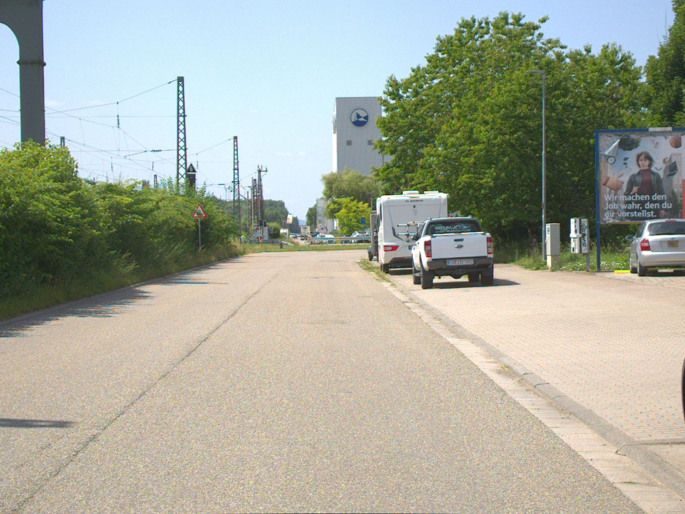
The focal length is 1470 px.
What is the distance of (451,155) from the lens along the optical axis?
5724 cm

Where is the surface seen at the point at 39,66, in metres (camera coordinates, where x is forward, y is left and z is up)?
(44.12, 9.14, 5.70)

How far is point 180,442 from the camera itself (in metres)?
10.5

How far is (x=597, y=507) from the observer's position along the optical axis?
819cm

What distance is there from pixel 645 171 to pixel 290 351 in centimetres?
2718

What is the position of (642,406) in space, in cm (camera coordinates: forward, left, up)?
(1237, -252, -125)

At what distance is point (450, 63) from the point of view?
63298 mm

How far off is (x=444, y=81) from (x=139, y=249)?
75.7 feet

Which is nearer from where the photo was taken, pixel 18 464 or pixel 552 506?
pixel 552 506

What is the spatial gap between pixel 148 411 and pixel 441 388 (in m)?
3.18

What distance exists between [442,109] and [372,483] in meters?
52.3

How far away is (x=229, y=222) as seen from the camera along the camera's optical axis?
7310 cm

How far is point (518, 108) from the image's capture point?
181 feet

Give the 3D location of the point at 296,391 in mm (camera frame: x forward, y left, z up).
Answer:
(13840, 438, -1258)

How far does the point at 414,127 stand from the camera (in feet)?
199

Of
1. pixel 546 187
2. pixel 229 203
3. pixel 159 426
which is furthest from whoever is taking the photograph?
pixel 229 203

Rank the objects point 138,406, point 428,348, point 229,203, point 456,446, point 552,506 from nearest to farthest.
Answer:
point 552,506 → point 456,446 → point 138,406 → point 428,348 → point 229,203

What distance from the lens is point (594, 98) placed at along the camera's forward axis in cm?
5838

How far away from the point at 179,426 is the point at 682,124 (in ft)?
137

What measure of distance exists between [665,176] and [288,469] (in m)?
35.6

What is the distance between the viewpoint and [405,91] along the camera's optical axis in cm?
6098

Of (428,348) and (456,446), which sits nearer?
(456,446)

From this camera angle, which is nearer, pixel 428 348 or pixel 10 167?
pixel 428 348
